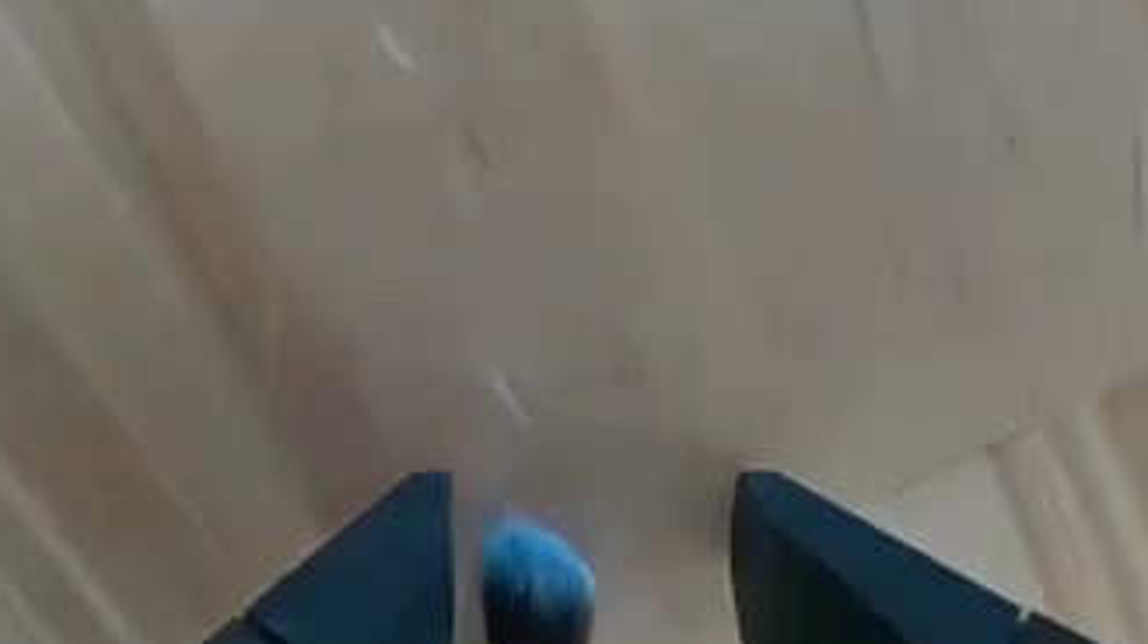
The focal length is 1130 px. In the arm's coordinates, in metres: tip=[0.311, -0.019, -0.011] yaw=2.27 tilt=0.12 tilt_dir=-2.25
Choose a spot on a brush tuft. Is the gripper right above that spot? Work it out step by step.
Brush tuft: pixel (533, 565)
Where the gripper would land: (615, 500)
Offset right in the picture: about -0.008 m
Offset up in the picture: about -0.006 m
Picture right, in the arm's axes = (cos(yaw), sin(yaw)) = (cos(2.27), sin(2.27)) = (-0.644, 0.765)
Picture up, in the arm's axes = (-sin(yaw), cos(yaw)) = (-0.765, -0.644)
Move = offset right * picture right + offset up * picture up = -0.008 * (-0.644, 0.765) + (-0.006) * (-0.765, -0.644) = (0.010, -0.002) m
Goal = tip + move = (0.311, -0.019) + (0.010, -0.002) = (0.321, -0.021) m
Length of the move = sqrt(0.010^2 + (-0.002)^2) = 0.010 m
Lined up (within 0.02 m)? 0.010 < 0.02, so yes
